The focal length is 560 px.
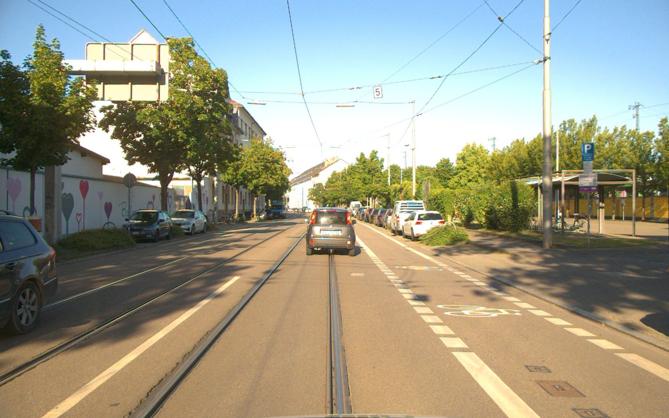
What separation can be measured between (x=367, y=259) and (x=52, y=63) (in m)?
11.4

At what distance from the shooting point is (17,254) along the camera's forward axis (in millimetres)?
6776

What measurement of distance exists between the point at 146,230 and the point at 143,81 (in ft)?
26.7

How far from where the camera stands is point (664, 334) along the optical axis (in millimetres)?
7109

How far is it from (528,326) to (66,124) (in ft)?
50.2

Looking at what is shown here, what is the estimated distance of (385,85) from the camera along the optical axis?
19.8 metres

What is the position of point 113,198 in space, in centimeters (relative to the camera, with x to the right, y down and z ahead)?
(-1253, -39, 3111)

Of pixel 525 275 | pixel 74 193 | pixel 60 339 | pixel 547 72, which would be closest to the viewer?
pixel 60 339

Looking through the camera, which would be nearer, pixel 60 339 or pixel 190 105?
pixel 60 339

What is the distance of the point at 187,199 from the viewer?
1920 inches

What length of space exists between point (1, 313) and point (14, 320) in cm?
28

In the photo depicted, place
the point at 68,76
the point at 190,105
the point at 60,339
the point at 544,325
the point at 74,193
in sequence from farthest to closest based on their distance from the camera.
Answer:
the point at 190,105 > the point at 74,193 > the point at 68,76 > the point at 544,325 > the point at 60,339

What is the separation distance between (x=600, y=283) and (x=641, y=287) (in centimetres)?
86

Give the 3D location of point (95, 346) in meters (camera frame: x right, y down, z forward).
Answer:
(-2.73, 1.50, 6.29)

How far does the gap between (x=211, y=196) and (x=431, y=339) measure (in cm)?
5241

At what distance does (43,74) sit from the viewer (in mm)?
16374

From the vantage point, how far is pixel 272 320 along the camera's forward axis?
7.63m

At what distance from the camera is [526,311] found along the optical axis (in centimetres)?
883

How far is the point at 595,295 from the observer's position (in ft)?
33.2

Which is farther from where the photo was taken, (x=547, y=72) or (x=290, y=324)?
(x=547, y=72)

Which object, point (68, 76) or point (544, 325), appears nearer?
point (544, 325)

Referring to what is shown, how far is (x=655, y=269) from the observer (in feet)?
43.1

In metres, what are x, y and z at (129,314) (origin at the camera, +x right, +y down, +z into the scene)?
(-3.18, 1.57, 8.51)
